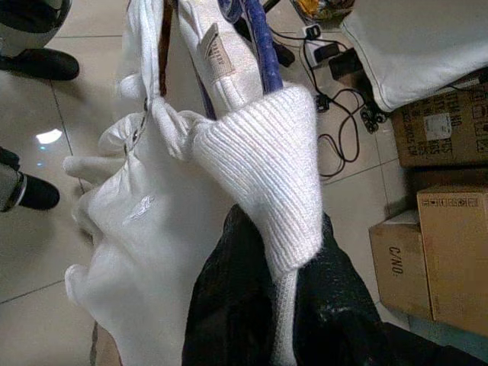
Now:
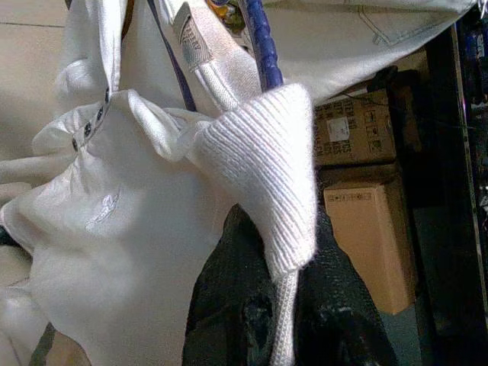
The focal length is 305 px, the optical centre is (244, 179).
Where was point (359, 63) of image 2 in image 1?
[482, 47]
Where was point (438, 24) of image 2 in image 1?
out of view
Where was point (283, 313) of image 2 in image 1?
moved
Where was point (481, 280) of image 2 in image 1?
out of view
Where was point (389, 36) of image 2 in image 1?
out of view
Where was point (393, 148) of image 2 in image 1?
out of view
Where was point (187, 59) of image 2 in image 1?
moved
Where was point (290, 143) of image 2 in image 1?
moved
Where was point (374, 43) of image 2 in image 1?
out of view
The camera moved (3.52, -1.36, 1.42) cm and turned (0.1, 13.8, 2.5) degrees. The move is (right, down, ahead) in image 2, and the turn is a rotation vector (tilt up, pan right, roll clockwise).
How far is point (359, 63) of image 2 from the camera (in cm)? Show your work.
Match in image 1: (482, 47)
Lens distortion: small
Without the rotation = (482, 47) rotated by (-0.1, -13.8, -2.5) degrees = (376, 58)
Parallax in x = 376 − 359 = 17 px
Pixels from centre = 376 − 244 = 132 px
Depth = (focal length × move right − pixels from centre × move ahead) / parallax = (305 × 3.52 − 132 × 1.42) / 17 = (1073.6 − 187.44) / 17 = 886.16 / 17 = 52.1 cm
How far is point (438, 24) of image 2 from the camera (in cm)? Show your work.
Match in image 1: out of view, so can't triangulate
Depth ≈ 45.1 cm
